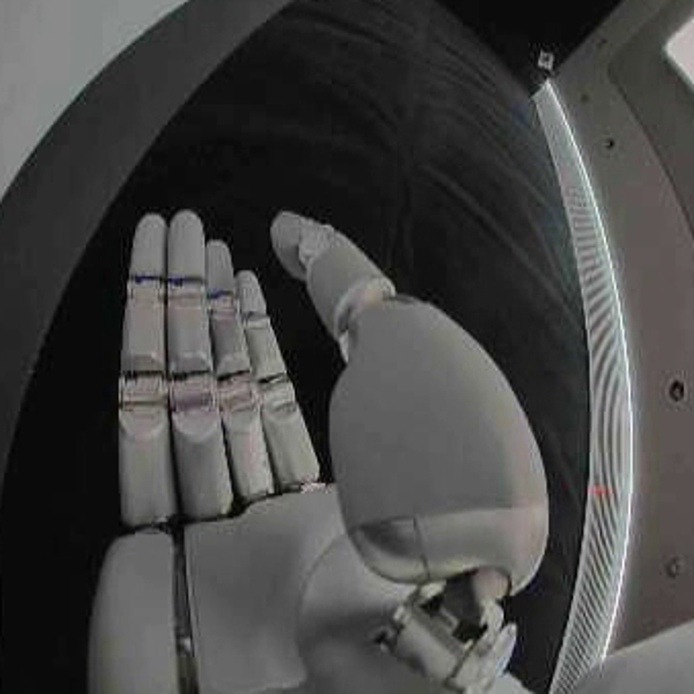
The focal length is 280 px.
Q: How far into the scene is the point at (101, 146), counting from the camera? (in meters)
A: The camera is 0.136 m from the point at (101, 146).
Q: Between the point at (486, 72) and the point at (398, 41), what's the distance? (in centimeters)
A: Around 84.5 cm.
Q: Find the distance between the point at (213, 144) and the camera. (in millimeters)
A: Approximately 658 mm.
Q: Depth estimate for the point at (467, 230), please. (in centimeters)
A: Approximately 102.1 cm.
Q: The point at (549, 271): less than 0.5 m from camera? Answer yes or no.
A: No.
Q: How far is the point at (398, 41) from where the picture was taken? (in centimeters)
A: Looks like 109.2 cm.
